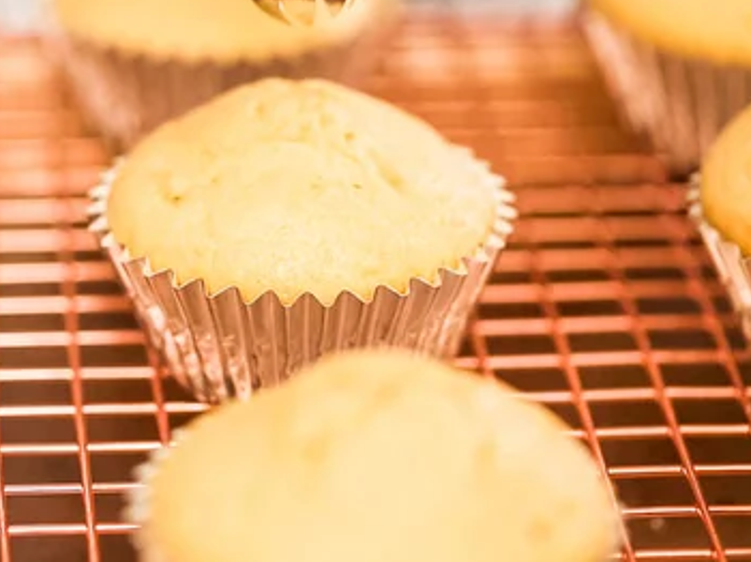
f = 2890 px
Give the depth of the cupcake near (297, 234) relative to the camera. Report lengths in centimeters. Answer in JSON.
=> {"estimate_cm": 48.1}
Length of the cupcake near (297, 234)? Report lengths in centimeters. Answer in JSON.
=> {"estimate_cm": 6.9}
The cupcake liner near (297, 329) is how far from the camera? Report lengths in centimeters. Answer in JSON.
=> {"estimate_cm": 48.3}
